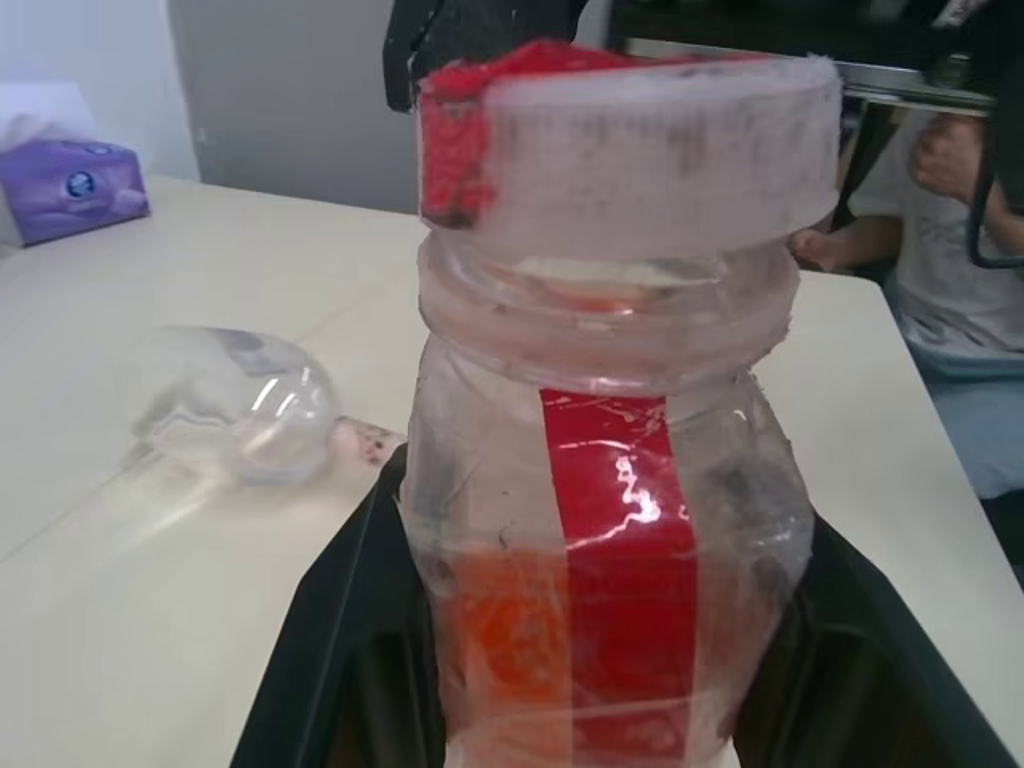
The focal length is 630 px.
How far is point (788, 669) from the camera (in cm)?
6.2
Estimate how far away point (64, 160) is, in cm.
54.9
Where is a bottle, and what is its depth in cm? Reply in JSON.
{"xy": [610, 520], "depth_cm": 5.7}
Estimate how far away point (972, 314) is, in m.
0.912
